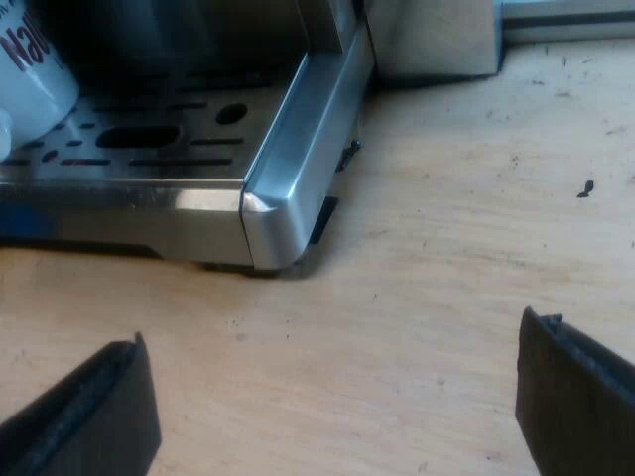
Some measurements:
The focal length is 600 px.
Q1. Say how far the mug seen at (29, 70) is from point (83, 344). Report lengths in cm.
A1. As the crow flies, the mug seen at (29, 70) to point (83, 344) is 16.5 cm.

Q2. What's the z-distance of the mug seen at (29, 70) from the camera? Report lengths in cm.
A2. From the lens, the mug seen at (29, 70) is about 36.1 cm away.

Q3. Straight-line distance, point (103, 300) to point (264, 42)? Report lengths in cm.
A3. Measured in 3D, the distance from point (103, 300) to point (264, 42) is 18.5 cm.

Q4. What's the depth to point (363, 103)? Report lengths in cm.
A4. From where the picture was taken, point (363, 103) is about 41.8 cm away.

Q5. the depth at point (264, 42)? Report lengths in cm.
A5. Point (264, 42) appears at a camera distance of 37.5 cm.

Q6. Where along the depth axis is point (103, 300), counting from the camera? Report lengths in cm.
A6. In this image, the depth of point (103, 300) is roughly 36.2 cm.

